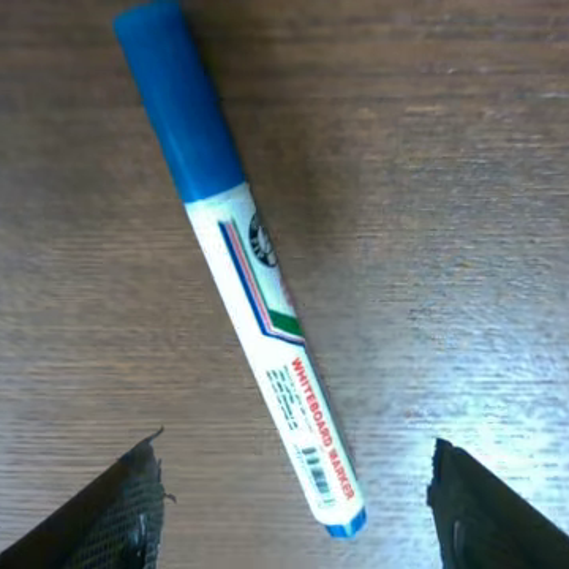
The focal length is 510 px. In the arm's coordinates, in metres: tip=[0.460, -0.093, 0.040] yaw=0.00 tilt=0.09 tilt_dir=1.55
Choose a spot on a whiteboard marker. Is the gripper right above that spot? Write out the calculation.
Whiteboard marker: at (255, 285)
Going straight down, the gripper lands at: (300, 378)
Offset right in the image ≈ -0.010 m
Offset up in the image ≈ 0.024 m
Image right, in the arm's axes = (cos(yaw), sin(yaw)) = (cos(0.00), sin(0.00)) = (1.000, 0.000)
Image up, in the arm's axes = (-sin(yaw), cos(yaw)) = (0.000, 1.000)
Move = offset right · image right + offset up · image up = -0.010 · (1.000, 0.000) + 0.024 · (0.000, 1.000) = (-0.010, 0.024) m
Target = tip + move = (0.460, -0.093) + (-0.010, 0.024) = (0.450, -0.069) m
Length of the move = √((-0.010)² + 0.024²) = 0.026 m
Lined up (within 0.02 m)? 0.026 ≥ 0.02, so no
